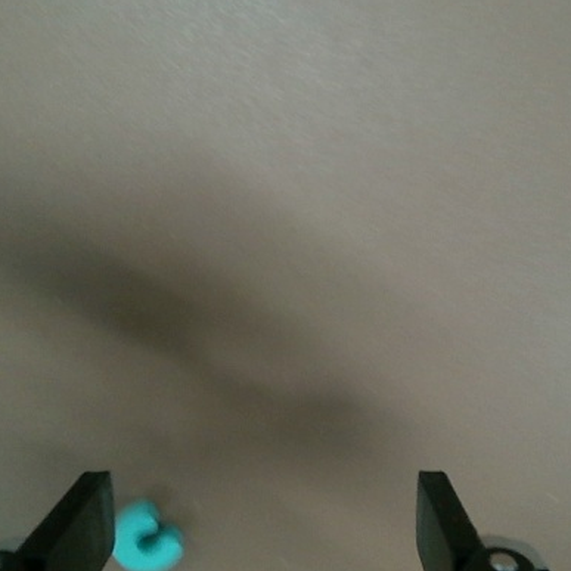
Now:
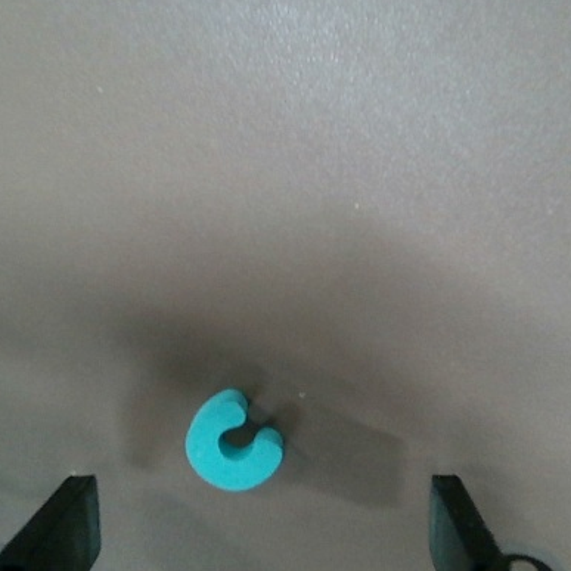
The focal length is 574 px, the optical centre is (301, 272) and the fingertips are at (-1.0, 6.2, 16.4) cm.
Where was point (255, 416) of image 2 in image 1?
[165, 520]
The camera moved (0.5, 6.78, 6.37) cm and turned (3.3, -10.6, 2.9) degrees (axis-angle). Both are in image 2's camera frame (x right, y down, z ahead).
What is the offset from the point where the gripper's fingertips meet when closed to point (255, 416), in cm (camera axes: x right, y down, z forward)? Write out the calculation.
Same point in image 1: (165, 520)
Lens distortion: small
Corrected for the turn = (165, 520) rotated by (-3.3, 10.6, -2.9) degrees = (285, 558)
Parallax in y = 558 − 416 = 142 px
Pixels from centre = 558 − 272 = 286 px
Depth = (focal length × move down − pixels from centre × move ahead) / parallax = (574 × 6.78 − 286 × 6.37) / 142 = (3891.72 − 1821.82) / 142 = 2069.9 / 142 = 14.6 cm
Right of the camera = (x − centre x) × depth / focal length = (255 − 301) × 14.6 / 574 = -1.2 cm
Down from the camera = (y − centre y) × depth / focal length = (416 − 272) × 14.6 / 574 = 3.7 cm
Offset = (right, down, depth) − fingertips = (-1.2, 3.7, 14.6) − (-1.0, 6.2, 16.4) = (-0.2, -2.5, -1.8) cm
Would the fingertips close on that exact spot? no
